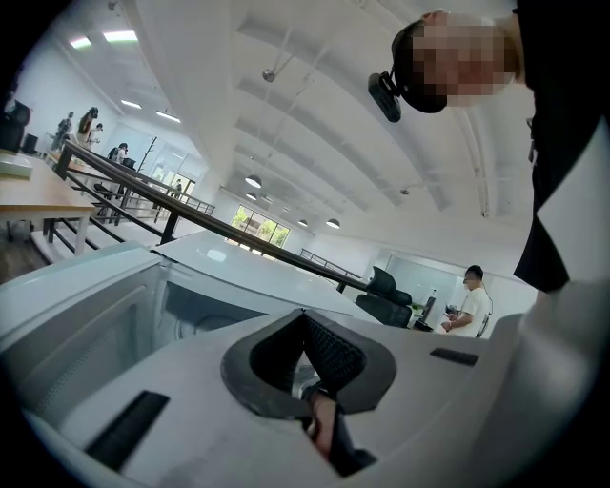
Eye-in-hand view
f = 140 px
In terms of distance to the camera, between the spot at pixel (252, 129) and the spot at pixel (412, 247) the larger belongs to the spot at pixel (412, 247).
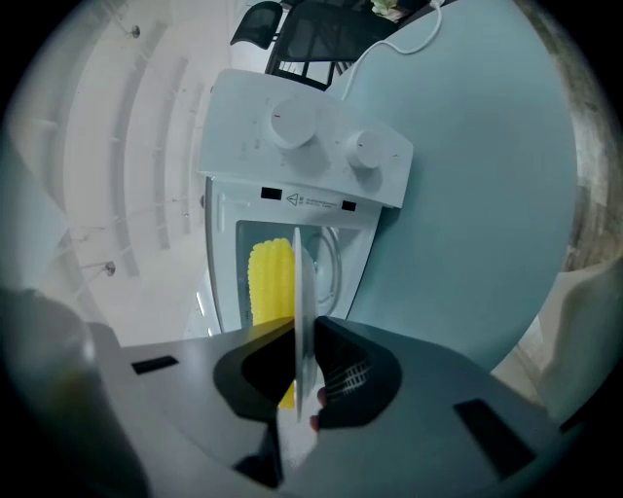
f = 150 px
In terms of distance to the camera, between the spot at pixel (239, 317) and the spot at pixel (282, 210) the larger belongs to the spot at pixel (239, 317).
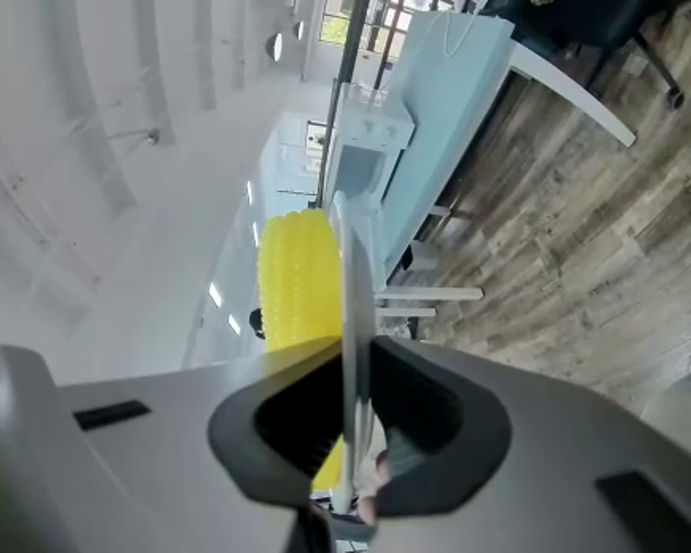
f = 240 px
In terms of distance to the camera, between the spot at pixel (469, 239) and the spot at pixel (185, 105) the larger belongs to the spot at pixel (185, 105).
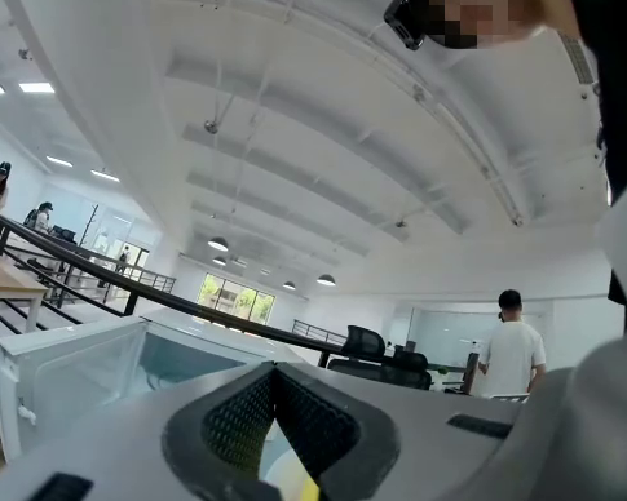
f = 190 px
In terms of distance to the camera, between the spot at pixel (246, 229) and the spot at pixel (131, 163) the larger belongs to the spot at pixel (246, 229).
